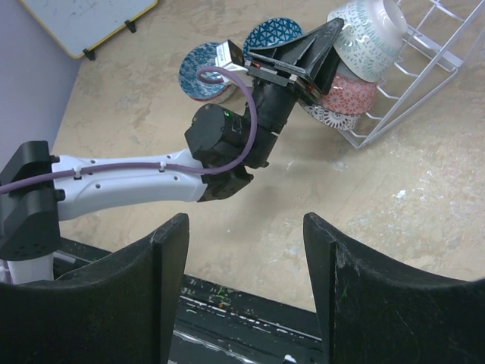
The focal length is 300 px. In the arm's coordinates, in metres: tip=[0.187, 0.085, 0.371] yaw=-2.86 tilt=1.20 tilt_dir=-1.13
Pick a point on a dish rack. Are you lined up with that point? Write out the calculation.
Dish rack: pixel (438, 54)
Spot straight below the gripper: (334, 252)
Error right in the image ≈ 0.162 m
Error up in the image ≈ 0.235 m
Image right, in the arm's axes = (cos(yaw), sin(yaw)) = (cos(-2.86), sin(-2.86)) = (-0.961, -0.278)
Image up, in the arm's axes = (-sin(yaw), cos(yaw)) = (0.278, -0.961)
Move = error right × image right + error up × image up = 0.162 × (-0.961, -0.278) + 0.235 × (0.278, -0.961) = (-0.090, -0.271) m
Goal = tip + move = (0.187, 0.085) + (-0.090, -0.271) = (0.097, -0.186) m
Length of the move = √((-0.090)² + (-0.271)²) = 0.286 m
Lined up (within 0.02 m)? 0.286 ≥ 0.02, so no
